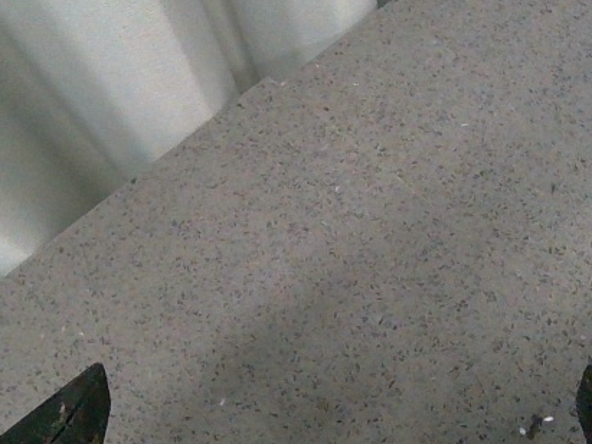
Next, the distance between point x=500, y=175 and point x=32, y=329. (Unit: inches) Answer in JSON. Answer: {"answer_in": 9.8}
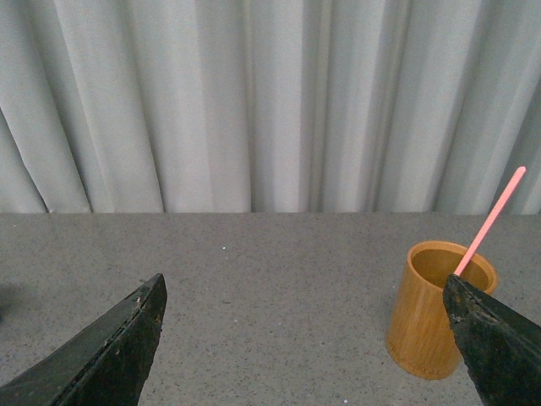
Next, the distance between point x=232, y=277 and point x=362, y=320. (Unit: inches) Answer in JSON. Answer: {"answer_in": 7.6}
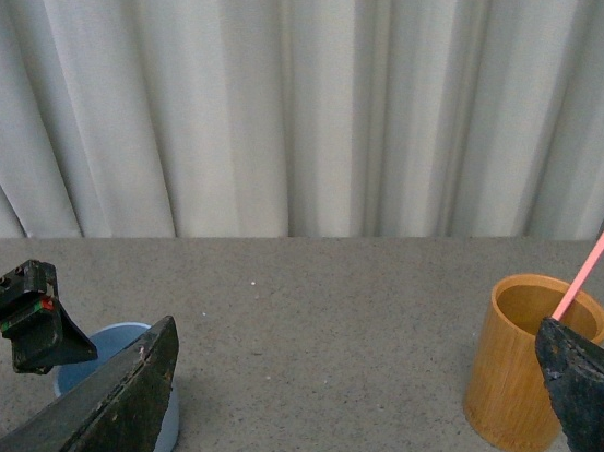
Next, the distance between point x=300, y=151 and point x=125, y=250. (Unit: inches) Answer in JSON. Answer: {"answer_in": 11.4}
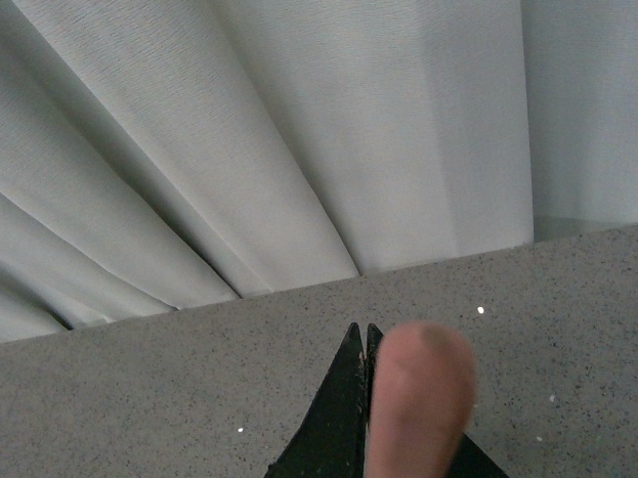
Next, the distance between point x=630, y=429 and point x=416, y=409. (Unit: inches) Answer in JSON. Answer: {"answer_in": 11.0}
